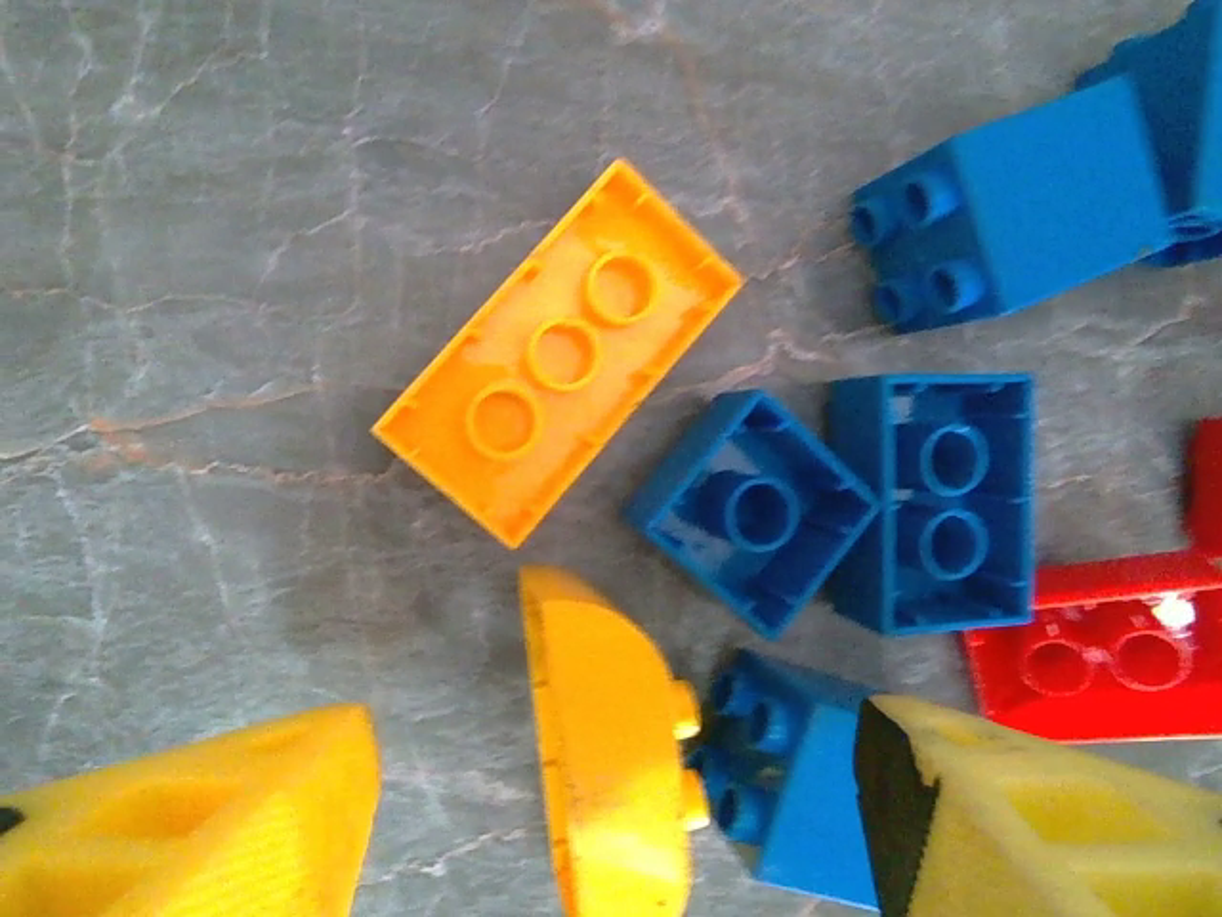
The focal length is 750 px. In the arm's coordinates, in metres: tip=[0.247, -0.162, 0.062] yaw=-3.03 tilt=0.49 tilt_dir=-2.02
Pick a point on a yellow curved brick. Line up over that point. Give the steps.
Yellow curved brick: pixel (602, 747)
Going straight down, the gripper lands at: (573, 681)
Offset right in the picture ≈ 0.005 m
Offset up in the picture ≈ -0.011 m
Picture right, in the arm's axes = (cos(yaw), sin(yaw)) = (cos(-3.03), sin(-3.03)) = (-0.994, -0.111)
Picture up, in the arm's axes = (-sin(yaw), cos(yaw)) = (0.111, -0.994)
Move = offset right * picture right + offset up * picture up = 0.005 * (-0.994, -0.111) + (-0.011) * (0.111, -0.994) = (-0.006, 0.010) m
Target = tip + move = (0.247, -0.162) + (-0.006, 0.010) = (0.241, -0.152) m
Length of the move = sqrt((-0.006)^2 + 0.010^2) = 0.012 m
Already lined up (within 0.02 m)? 0.012 < 0.02, so yes
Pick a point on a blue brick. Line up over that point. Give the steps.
Blue brick: pixel (793, 795)
Going straight down, the gripper lands at: (573, 681)
Offset right in the picture ≈ 0.038 m
Offset up in the picture ≈ -0.023 m
Picture right, in the arm's axes = (cos(yaw), sin(yaw)) = (cos(-3.03), sin(-3.03)) = (-0.994, -0.111)
Picture up, in the arm's axes = (-sin(yaw), cos(yaw)) = (0.111, -0.994)
Move = offset right * picture right + offset up * picture up = 0.038 * (-0.994, -0.111) + (-0.023) * (0.111, -0.994) = (-0.040, 0.019) m
Target = tip + move = (0.247, -0.162) + (-0.040, 0.019) = (0.207, -0.143) m
Length of the move = sqrt((-0.040)^2 + 0.019^2) = 0.044 m
Already lined up (within 0.02 m)? 0.044 >= 0.02, so no
